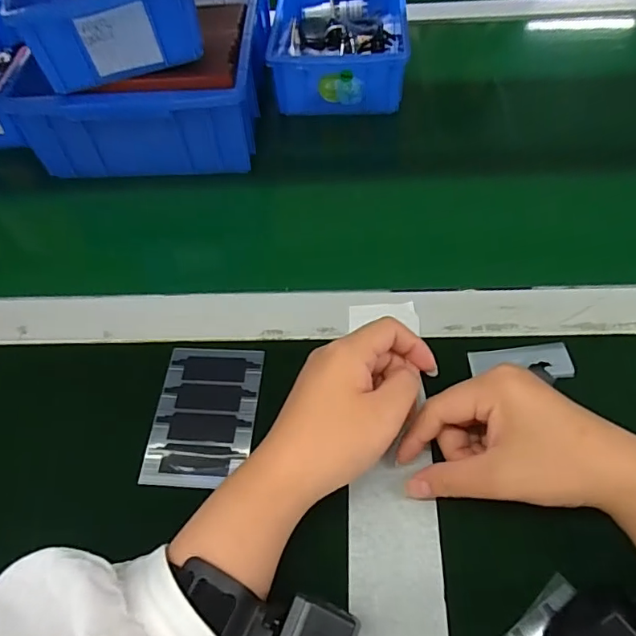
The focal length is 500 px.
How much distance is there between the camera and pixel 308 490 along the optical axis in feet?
0.810

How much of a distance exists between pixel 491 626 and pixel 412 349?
149 mm

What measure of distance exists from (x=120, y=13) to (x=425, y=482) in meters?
0.380

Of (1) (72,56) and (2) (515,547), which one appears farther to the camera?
(1) (72,56)

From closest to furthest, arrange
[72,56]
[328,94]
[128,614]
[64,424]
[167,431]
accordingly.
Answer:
1. [128,614]
2. [167,431]
3. [72,56]
4. [328,94]
5. [64,424]

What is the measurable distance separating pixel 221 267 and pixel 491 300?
1.081 feet

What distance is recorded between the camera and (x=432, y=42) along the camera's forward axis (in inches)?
41.52

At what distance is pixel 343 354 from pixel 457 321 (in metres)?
0.127

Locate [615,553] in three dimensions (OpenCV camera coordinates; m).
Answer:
(0.152, 0.120, 0.254)

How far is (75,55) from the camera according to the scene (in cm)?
36.9

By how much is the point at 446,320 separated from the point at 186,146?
27.2 centimetres

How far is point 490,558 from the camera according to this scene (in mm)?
270

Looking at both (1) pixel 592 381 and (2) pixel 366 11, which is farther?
(2) pixel 366 11

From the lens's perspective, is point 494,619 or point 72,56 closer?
point 494,619

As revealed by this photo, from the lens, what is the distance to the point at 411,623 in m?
0.258

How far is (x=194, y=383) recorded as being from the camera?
340mm

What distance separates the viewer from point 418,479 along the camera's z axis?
27.8 centimetres

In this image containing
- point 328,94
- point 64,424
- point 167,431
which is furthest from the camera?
point 64,424

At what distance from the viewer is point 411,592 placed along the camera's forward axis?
26.5cm

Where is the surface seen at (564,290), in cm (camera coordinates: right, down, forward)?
(18.6, -2.1, 37.6)

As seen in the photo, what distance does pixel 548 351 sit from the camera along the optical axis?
13.30 inches

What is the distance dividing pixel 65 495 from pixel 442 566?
0.459 m

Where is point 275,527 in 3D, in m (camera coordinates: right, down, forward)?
(-0.020, 0.101, 0.240)
